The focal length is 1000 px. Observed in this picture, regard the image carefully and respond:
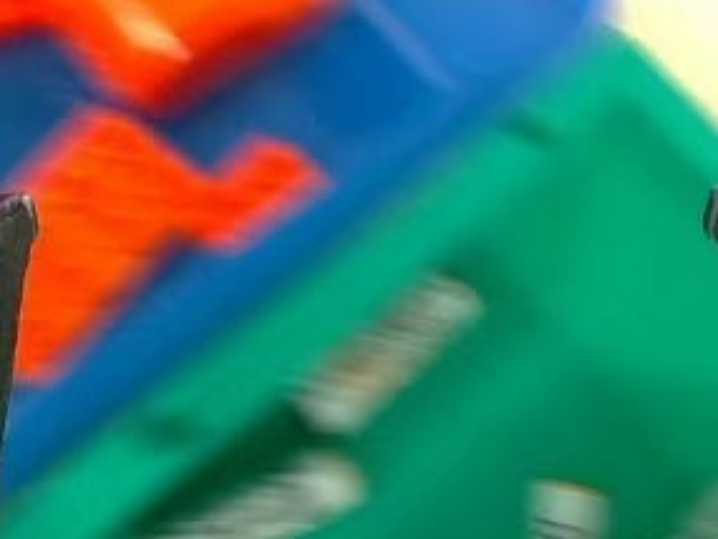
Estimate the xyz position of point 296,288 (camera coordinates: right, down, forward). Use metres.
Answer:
(-0.010, 0.003, 0.160)

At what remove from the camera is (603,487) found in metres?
0.230

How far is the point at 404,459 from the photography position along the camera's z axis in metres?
0.223

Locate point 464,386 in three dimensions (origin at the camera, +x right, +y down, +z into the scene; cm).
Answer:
(2.3, 2.6, 23.1)

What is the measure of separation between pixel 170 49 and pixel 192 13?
0.010 m

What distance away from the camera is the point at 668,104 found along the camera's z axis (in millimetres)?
193

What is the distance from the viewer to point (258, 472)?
21.0 centimetres

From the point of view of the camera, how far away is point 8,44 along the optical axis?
22.0cm

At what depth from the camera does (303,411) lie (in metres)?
0.214

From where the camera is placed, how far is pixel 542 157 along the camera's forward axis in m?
0.194

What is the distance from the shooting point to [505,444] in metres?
0.230

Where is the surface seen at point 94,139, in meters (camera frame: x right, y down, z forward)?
(-0.057, -0.028, 0.210)

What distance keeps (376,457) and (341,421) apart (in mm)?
11

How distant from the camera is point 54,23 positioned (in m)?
0.223
